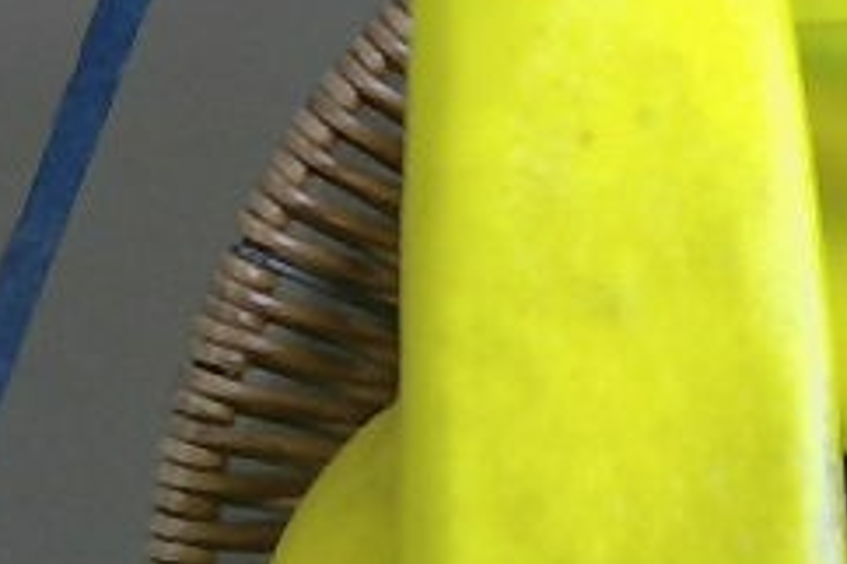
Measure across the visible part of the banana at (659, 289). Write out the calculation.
Actual size ≈ 3.5 cm
Edges: (404, 289), (820, 289)
Size in pixels = 820 - 404 = 416 px
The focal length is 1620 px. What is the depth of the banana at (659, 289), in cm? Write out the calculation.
Depth = focal length · actual size / size in pixels = 1620 · 3.5 / 416 = 13.6 cm
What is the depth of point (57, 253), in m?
0.29
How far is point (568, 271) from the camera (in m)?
0.13
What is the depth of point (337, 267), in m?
0.23
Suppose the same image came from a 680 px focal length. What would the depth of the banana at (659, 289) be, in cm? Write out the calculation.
Depth = focal length · actual size / size in pixels = 680 · 3.5 / 416 = 5.7 cm
